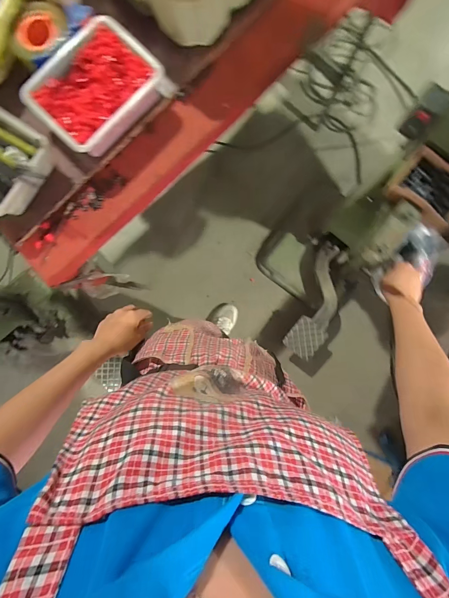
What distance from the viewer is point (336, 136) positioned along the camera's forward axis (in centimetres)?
143.4

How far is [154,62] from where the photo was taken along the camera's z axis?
58.9 centimetres

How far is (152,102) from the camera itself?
0.630m

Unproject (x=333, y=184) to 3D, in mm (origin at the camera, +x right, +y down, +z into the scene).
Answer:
(515, -541, 1425)

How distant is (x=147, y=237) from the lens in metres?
1.343

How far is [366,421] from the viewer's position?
1.296 meters

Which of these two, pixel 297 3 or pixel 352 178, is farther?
pixel 352 178

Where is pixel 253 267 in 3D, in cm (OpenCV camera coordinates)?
(13.5, -14.5, 140.1)

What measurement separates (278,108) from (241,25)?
0.924 meters

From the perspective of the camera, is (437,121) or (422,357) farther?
(437,121)

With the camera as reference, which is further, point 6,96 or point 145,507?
point 6,96

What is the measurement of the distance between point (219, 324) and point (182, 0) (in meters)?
1.033

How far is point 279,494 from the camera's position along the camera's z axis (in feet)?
0.592

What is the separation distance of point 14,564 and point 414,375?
442 mm

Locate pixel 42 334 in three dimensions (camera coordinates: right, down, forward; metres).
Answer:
(-0.779, 0.152, 1.288)

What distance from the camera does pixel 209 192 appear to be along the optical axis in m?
1.354

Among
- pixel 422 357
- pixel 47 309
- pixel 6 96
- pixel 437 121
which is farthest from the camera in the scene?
pixel 47 309

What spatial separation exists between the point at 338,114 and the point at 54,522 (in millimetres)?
1778

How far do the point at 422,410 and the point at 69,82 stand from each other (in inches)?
32.87

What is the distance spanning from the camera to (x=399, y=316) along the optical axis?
0.501 m

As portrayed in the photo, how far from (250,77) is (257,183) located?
2.574ft

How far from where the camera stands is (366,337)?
4.370 feet

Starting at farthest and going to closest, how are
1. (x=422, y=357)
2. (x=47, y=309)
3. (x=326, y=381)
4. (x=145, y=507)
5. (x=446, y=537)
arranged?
1. (x=326, y=381)
2. (x=47, y=309)
3. (x=422, y=357)
4. (x=446, y=537)
5. (x=145, y=507)
